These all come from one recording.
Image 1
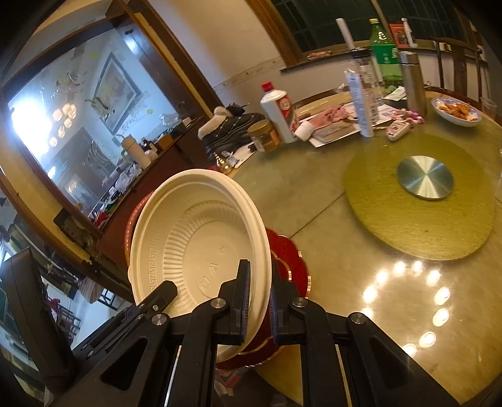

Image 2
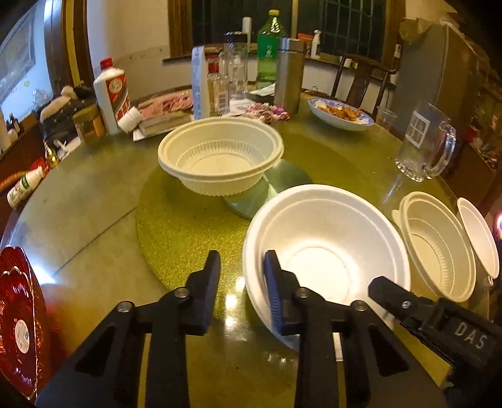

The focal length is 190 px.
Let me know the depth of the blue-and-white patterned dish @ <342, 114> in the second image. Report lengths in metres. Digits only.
0.401
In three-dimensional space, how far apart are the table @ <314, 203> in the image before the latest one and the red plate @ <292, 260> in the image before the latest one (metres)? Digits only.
0.176
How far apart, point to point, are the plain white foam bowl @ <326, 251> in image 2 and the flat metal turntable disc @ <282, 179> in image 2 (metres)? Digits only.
0.117
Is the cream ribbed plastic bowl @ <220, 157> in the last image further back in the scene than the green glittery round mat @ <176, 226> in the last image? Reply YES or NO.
YES
